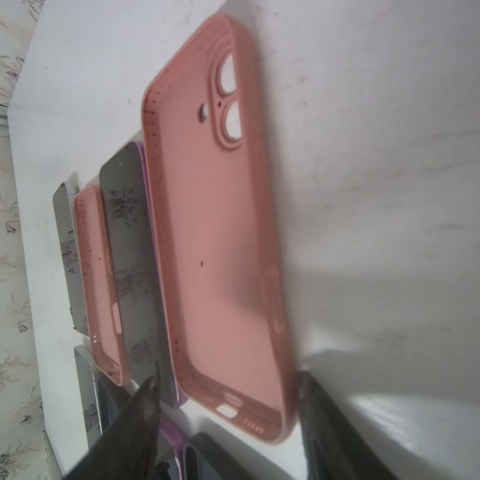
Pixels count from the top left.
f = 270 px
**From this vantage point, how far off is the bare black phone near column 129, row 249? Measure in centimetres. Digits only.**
18.1

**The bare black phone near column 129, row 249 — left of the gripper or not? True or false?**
true

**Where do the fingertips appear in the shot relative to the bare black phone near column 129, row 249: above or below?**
below

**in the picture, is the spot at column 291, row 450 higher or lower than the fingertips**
lower

